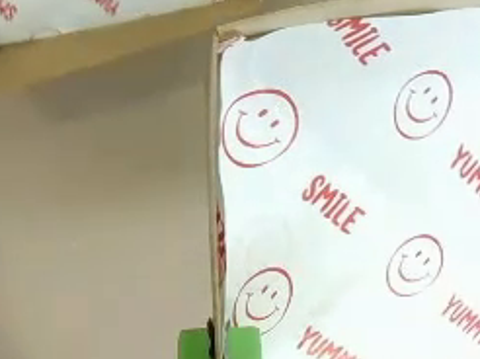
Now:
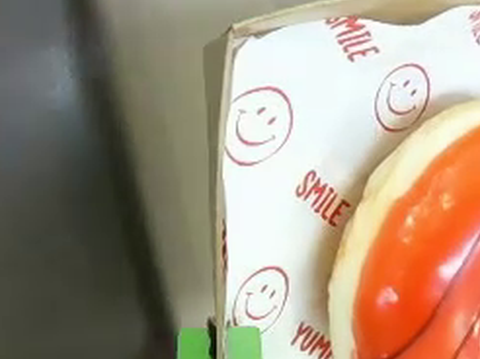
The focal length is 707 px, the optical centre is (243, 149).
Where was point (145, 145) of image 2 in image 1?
out of view
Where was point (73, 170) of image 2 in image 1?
out of view
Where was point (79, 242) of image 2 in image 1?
out of view
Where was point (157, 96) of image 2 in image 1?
out of view
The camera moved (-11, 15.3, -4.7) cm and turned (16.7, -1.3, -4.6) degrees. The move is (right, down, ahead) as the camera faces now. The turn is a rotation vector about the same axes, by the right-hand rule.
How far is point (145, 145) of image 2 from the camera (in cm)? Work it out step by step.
In image 1: out of view, so can't triangulate
Depth ≈ 36.9 cm
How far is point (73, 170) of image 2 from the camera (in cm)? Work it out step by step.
In image 1: out of view, so can't triangulate
Depth ≈ 36.2 cm
